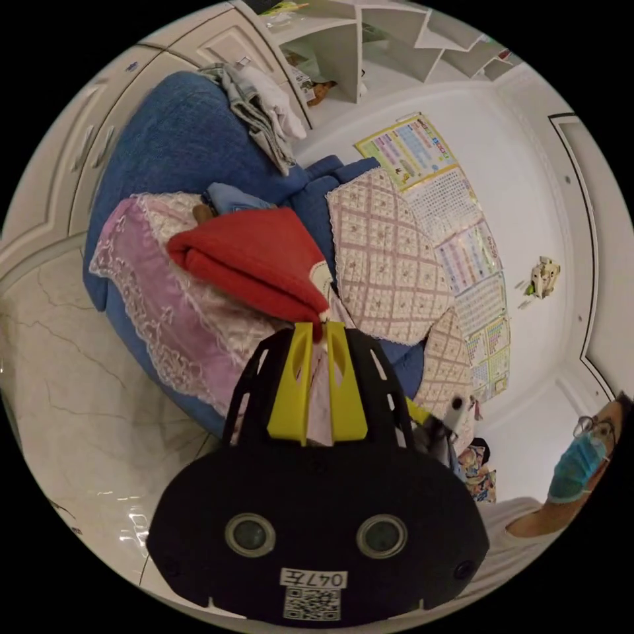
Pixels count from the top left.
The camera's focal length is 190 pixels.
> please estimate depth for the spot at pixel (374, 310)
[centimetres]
97.7 cm
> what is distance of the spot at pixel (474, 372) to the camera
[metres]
1.689 m
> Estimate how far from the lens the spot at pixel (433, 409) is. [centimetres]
129.8 cm
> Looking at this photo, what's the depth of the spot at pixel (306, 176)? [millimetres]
789 mm
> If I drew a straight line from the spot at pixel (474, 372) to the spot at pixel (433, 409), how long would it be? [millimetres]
956 mm
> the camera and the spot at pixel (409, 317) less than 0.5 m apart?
No
